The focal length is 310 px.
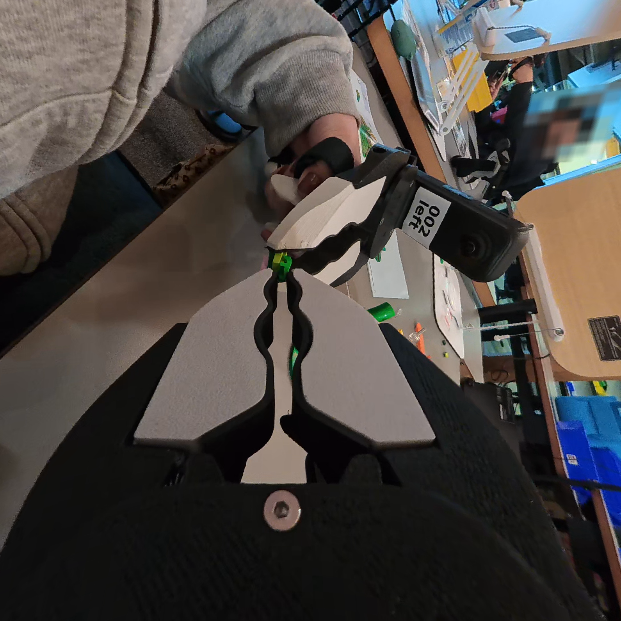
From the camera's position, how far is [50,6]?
0.208 ft

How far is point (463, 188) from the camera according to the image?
881 mm

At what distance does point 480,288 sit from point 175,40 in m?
0.927

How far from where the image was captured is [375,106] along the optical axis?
56.4cm

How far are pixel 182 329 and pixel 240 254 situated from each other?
152mm

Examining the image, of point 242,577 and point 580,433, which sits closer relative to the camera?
point 242,577

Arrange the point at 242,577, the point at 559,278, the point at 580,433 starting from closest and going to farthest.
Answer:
the point at 242,577
the point at 559,278
the point at 580,433

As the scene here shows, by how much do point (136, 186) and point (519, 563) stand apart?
387mm

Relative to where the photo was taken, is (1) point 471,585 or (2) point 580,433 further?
(2) point 580,433

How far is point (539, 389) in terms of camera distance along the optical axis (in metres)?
1.771

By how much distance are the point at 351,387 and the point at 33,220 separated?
0.213 meters

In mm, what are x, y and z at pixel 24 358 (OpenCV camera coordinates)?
(-121, 20, 124)

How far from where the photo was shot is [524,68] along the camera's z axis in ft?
5.384

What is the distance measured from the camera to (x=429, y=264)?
0.646 meters

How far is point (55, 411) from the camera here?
0.130 meters

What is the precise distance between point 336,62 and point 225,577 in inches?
11.09

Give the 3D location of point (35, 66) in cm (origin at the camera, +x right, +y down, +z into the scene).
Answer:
(-6.8, -6.0, 6.8)

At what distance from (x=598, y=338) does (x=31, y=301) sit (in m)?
0.766

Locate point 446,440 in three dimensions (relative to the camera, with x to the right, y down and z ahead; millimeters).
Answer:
(27, 26, 68)

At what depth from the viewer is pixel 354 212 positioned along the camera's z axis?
179 mm

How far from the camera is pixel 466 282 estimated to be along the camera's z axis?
2.934ft

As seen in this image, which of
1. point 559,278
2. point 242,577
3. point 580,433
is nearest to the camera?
point 242,577

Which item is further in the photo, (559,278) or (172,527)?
(559,278)
